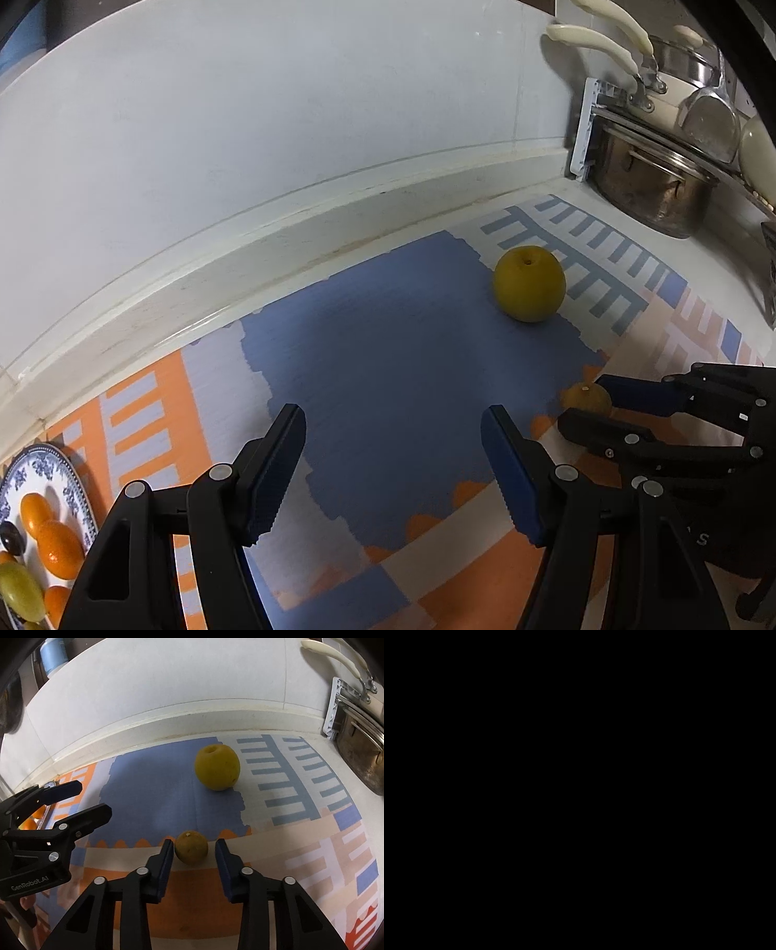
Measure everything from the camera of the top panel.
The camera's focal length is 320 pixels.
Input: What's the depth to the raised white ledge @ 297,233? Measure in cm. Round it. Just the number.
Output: 23
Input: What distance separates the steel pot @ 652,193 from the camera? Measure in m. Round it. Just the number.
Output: 0.28
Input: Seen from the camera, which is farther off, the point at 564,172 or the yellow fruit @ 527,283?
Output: point at 564,172
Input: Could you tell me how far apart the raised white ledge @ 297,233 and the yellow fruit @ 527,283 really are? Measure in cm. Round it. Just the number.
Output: 17
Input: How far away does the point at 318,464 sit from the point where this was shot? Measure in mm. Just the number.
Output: 145
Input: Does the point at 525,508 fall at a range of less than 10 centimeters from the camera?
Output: Yes.
